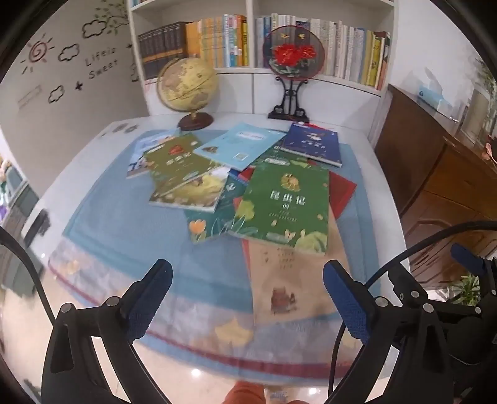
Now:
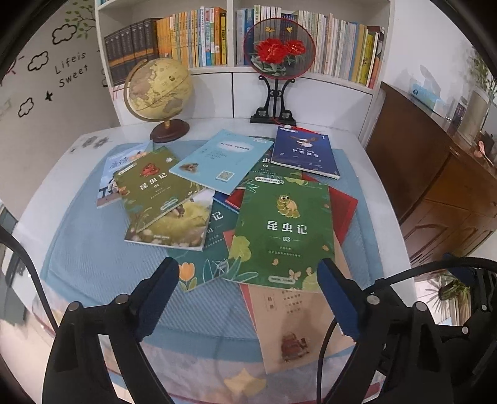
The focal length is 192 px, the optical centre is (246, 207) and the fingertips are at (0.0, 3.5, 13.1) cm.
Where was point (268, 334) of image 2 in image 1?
[260, 285]
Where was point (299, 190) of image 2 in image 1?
[302, 171]
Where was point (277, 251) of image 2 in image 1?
[277, 215]
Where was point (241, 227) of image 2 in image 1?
[249, 194]
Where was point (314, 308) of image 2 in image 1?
[305, 266]
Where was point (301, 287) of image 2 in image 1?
[294, 246]
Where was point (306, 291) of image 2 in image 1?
[299, 251]
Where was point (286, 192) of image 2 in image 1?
[290, 171]
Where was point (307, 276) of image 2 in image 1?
[301, 237]
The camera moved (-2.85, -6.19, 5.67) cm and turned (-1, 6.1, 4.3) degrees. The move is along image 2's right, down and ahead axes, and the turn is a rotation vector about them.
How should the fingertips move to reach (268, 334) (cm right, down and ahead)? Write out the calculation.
Match in image 1: (260, 285)
Lens distortion: too large to triangulate
Depth ~ 21.9 cm
Right of the camera ~ 3.0 cm
Down from the camera ~ 17.4 cm
Offset = (right, down, depth) - fingertips = (3.0, 17.4, 21.9) - (0.0, 3.5, 13.1) = (3.0, 13.9, 8.8) cm
Between the fingers? no
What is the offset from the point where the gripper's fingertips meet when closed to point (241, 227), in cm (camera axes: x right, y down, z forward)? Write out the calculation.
Match in image 1: (249, 194)
Lens distortion: small
With the camera's turn undone = (249, 194) rotated by (1, -6.1, -4.3) degrees = (227, 191)
Shift in y = 191 - 227 = -36 px
Pixels from centre = 191 - 207 = -16 px
Depth = (focal length * move down - pixels from centre * move ahead) / shift = (192 * (-6.19) - (-16) * 5.67) / (-36) = (-1188.48 - (-90.72)) / (-36) = -1097.76 / (-36) = 30.5 cm
Right of the camera = (x - centre x) * depth / focal length = (241 - 246) * 30.5 / 192 = -0.8 cm
Down from the camera = (y - centre y) * depth / focal length = (227 - 207) * 30.5 / 192 = 3.2 cm
Offset = (right, down, depth) - fingertips = (-0.8, 3.2, 30.5) - (0.0, 3.5, 13.1) = (-0.8, -0.3, 17.4) cm
Between the fingers? no
